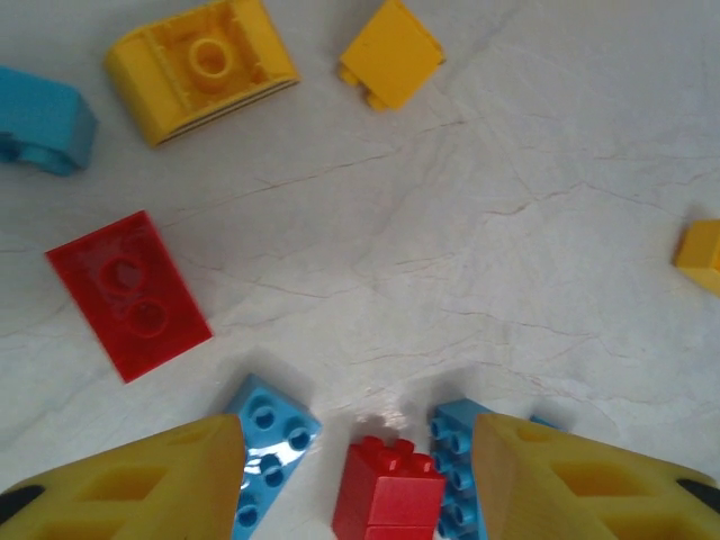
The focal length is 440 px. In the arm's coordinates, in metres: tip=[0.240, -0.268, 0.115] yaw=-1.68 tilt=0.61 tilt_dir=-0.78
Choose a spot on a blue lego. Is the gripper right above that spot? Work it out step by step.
Blue lego: pixel (270, 437)
Spot straight below the gripper: (262, 359)
Offset right in the picture ≈ -0.001 m
Offset up in the picture ≈ -0.025 m
Picture right, in the arm's axes = (cos(yaw), sin(yaw)) = (cos(-1.68), sin(-1.68)) = (-0.109, -0.994)
Picture up, in the arm's axes = (-sin(yaw), cos(yaw)) = (0.994, -0.109)
Move = offset right × picture right + offset up × picture up = -0.001 × (-0.109, -0.994) + (-0.025) × (0.994, -0.109) = (-0.025, 0.004) m
Goal = tip + move = (0.240, -0.268) + (-0.025, 0.004) = (0.215, -0.264) m
Length of the move = √((-0.025)² + 0.004²) = 0.025 m
Lined up (within 0.02 m)? 0.025 ≥ 0.02, so no
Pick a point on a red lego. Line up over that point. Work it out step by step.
Red lego: pixel (388, 495)
Spot straight below the gripper: (262, 359)
Offset right in the picture ≈ 0.041 m
Offset up in the picture ≈ -0.050 m
Picture right, in the arm's axes = (cos(yaw), sin(yaw)) = (cos(-1.68), sin(-1.68)) = (-0.109, -0.994)
Picture up, in the arm's axes = (-sin(yaw), cos(yaw)) = (0.994, -0.109)
Move = offset right × picture right + offset up × picture up = 0.041 × (-0.109, -0.994) + (-0.050) × (0.994, -0.109) = (-0.054, -0.035) m
Goal = tip + move = (0.240, -0.268) + (-0.054, -0.035) = (0.186, -0.303) m
Length of the move = √((-0.054)² + (-0.035)²) = 0.064 m
Lined up before moving (within 0.02 m)? 0.064 ≥ 0.02, so no
